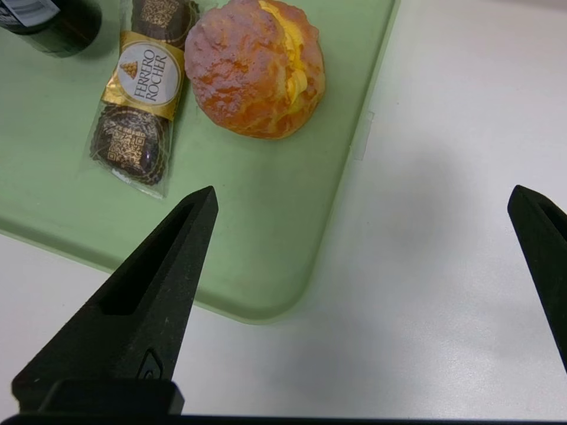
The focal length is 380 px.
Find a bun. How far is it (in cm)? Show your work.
Pixel: (254, 67)
Opposite edges: (185, 69), (323, 69)
Apparent size = 323 - 185 = 138 px
Real size ≈ 7.3 cm
Distance from the camera = focal length · real size / apparent size = 380 · 7.3 / 138 = 20.1 cm
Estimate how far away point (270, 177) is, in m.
0.236
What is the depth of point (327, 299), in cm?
22.5
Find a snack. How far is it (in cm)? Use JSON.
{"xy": [140, 100], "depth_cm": 21.8}
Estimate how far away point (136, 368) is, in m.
0.071
